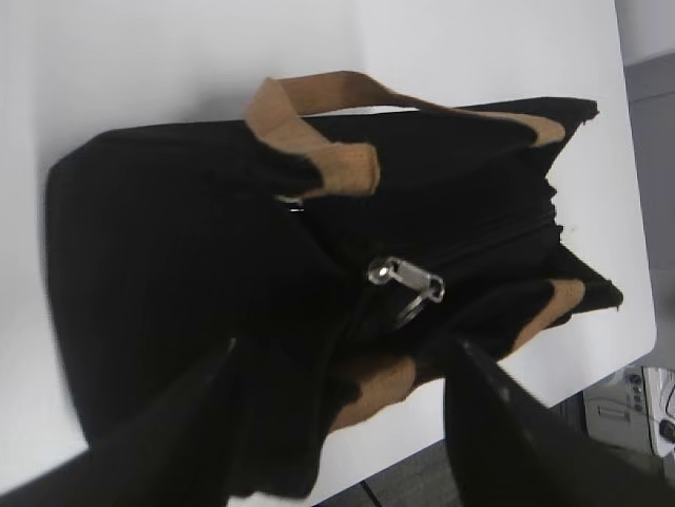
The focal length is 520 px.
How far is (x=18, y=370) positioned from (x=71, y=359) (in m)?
0.03

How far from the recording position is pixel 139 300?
0.27m

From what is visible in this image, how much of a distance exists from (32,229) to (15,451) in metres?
0.11

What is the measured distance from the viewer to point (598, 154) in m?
0.57

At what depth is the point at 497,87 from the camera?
1.570 feet

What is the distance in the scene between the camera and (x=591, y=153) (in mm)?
568

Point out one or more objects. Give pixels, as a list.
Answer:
- zipper (406,279)

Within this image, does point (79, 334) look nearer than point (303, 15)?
Yes

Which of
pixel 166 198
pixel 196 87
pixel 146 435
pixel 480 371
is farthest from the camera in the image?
pixel 196 87

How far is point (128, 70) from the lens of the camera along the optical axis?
1.013ft

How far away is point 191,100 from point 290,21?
3.80 inches

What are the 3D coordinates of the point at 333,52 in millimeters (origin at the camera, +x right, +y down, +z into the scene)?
(-5, -138, 385)

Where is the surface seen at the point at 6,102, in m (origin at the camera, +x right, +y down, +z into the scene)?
(-0.175, -0.071, 0.274)

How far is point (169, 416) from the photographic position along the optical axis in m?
0.08

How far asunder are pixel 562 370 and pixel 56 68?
1.663 ft

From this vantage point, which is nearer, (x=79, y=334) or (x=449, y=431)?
(x=449, y=431)

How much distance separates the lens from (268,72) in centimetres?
35.8

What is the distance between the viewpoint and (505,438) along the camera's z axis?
0.272 ft
